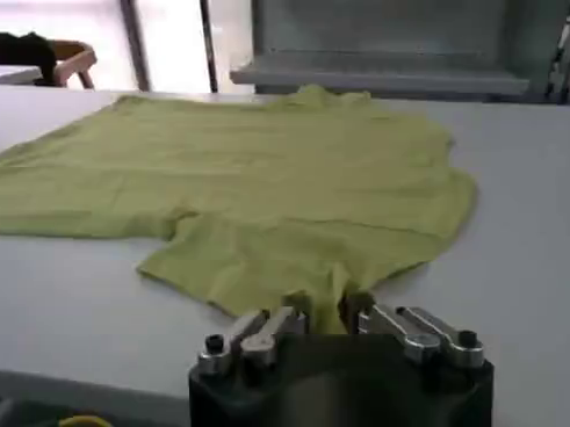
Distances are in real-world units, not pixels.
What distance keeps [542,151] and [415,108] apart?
0.228 m

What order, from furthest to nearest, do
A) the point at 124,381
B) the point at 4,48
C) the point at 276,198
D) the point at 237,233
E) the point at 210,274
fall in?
the point at 4,48 → the point at 276,198 → the point at 237,233 → the point at 210,274 → the point at 124,381

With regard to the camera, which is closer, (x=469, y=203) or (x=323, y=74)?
(x=469, y=203)

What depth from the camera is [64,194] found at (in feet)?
1.221

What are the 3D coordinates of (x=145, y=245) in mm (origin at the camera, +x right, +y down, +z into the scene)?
(-103, 24, 297)

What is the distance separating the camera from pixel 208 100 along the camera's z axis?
2.267ft

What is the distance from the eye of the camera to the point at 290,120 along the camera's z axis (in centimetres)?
56.1

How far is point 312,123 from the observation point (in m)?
0.542

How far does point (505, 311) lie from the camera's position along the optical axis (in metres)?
0.215

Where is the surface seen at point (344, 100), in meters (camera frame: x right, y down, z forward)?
(0.098, -0.186, 0.631)

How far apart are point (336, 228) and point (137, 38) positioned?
1.961m

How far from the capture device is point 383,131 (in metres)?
0.500

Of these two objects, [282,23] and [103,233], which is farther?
[282,23]

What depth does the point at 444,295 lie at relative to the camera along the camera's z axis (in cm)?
23.0

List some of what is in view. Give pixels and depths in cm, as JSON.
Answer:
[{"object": "shirt", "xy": [293, 186], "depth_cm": 36.8}]

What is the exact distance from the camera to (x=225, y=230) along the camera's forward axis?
0.977 feet

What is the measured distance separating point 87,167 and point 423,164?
1.174 ft

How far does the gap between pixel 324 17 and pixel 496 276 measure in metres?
1.423
